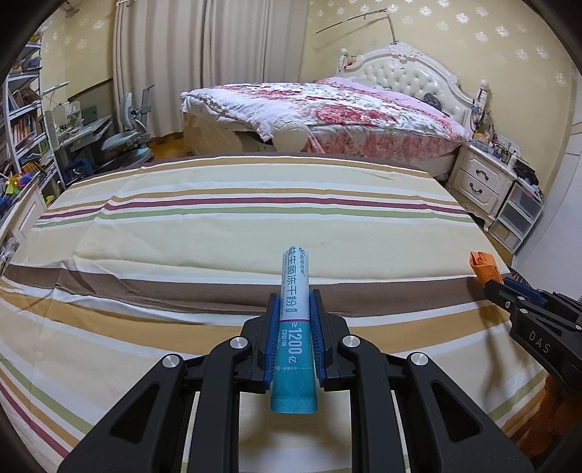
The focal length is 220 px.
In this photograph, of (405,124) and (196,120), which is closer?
(405,124)

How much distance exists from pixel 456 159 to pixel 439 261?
1823mm

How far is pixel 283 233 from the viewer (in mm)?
209

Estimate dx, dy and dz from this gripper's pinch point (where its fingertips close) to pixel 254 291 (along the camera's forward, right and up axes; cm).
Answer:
(3.0, -2.9, 0.0)

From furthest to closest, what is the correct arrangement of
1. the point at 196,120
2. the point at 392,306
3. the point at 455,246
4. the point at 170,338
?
1. the point at 196,120
2. the point at 455,246
3. the point at 392,306
4. the point at 170,338

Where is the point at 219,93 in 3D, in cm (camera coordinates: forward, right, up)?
(90.7, -38.2, 77.0)

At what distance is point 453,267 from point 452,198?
0.175 m

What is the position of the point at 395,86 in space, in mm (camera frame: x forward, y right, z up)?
(1730, 1064, 1657)

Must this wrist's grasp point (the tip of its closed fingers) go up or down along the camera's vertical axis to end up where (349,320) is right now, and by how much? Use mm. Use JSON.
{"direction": "down", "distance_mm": 19}

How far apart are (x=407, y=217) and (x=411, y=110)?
60.69 inches

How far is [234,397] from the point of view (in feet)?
0.172

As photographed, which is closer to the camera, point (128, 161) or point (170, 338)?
point (170, 338)

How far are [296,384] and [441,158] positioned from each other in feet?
5.307

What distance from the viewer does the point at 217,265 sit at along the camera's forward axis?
0.176 m

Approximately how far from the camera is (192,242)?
0.193 m

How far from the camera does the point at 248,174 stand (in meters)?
0.292

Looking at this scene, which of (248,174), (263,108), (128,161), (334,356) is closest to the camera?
(334,356)

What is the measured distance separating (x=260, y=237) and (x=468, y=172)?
1852 millimetres

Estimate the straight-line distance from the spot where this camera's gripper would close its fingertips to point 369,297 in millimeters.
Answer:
67

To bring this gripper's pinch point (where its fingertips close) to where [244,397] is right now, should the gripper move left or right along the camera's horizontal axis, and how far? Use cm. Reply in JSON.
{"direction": "left", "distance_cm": 2.9}

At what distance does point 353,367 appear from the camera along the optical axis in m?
0.066

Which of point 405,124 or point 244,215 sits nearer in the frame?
point 244,215

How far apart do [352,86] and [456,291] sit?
237.0cm

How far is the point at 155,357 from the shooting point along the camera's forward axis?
114 millimetres

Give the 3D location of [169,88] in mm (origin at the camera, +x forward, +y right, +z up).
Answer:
(1774, -1409, 1758)

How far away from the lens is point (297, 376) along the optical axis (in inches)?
3.29

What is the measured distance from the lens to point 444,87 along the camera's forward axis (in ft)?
4.376
